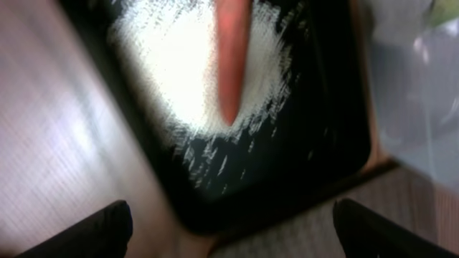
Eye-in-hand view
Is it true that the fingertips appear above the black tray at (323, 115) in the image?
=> No.
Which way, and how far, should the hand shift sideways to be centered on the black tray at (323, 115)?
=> Right: 9.4 centimeters.
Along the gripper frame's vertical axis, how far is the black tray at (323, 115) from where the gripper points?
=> Down: 2.0 centimeters.
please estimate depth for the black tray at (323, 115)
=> 23.9 centimeters.
